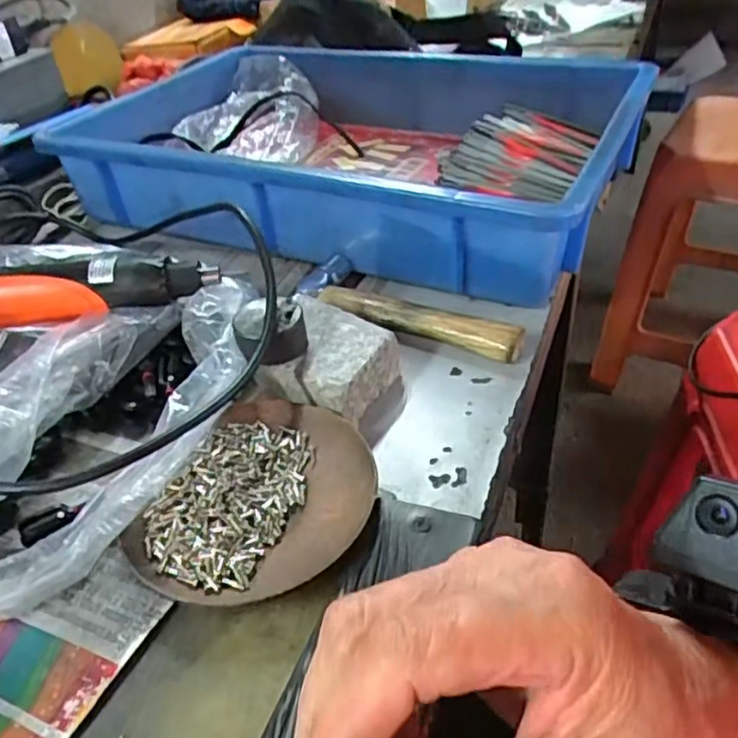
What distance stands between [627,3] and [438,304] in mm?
869

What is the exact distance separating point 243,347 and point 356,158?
353 mm

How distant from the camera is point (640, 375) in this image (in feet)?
4.373

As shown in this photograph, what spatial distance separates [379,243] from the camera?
446 millimetres

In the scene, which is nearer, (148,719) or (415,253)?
(148,719)

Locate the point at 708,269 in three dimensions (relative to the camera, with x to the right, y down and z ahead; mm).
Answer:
(765, -225, 1496)

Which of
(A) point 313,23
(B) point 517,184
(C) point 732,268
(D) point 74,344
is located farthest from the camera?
(C) point 732,268

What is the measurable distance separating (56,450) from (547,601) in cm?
28.6

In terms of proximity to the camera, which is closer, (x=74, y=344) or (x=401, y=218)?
(x=74, y=344)

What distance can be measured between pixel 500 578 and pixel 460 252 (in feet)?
0.941

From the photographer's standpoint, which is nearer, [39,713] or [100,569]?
[39,713]

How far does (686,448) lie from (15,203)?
676 mm

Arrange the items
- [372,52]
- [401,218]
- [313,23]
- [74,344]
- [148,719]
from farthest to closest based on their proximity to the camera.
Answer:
[313,23] → [372,52] → [401,218] → [74,344] → [148,719]

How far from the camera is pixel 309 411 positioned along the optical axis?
1.108 ft

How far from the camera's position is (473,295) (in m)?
0.445

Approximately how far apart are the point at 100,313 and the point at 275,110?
1.283 ft

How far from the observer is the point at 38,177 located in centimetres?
60.4

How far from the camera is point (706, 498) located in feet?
0.612

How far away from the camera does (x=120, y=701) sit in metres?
0.244

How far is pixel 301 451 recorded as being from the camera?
324 millimetres

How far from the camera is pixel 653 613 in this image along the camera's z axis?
0.670 feet

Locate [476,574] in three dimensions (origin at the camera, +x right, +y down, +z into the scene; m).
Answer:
(0.027, 0.051, 0.164)

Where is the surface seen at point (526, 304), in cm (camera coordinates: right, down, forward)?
(10.4, -4.3, 43.7)
